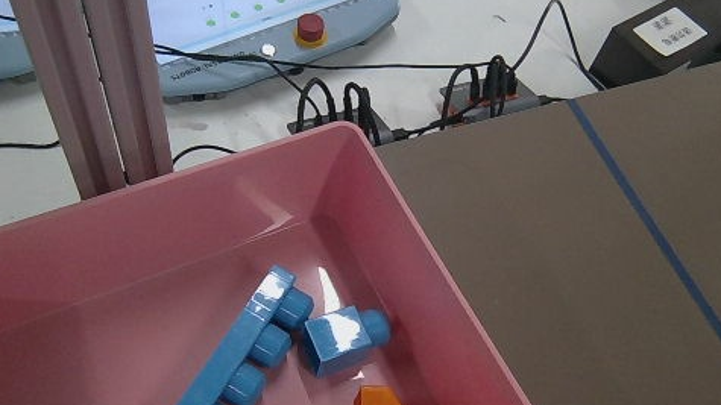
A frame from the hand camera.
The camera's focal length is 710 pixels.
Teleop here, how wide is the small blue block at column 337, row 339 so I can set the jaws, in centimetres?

Approximately 4 cm.

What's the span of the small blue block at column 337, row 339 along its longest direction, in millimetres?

Looks like 59 mm.

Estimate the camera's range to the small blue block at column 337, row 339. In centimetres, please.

The depth is 47 cm.

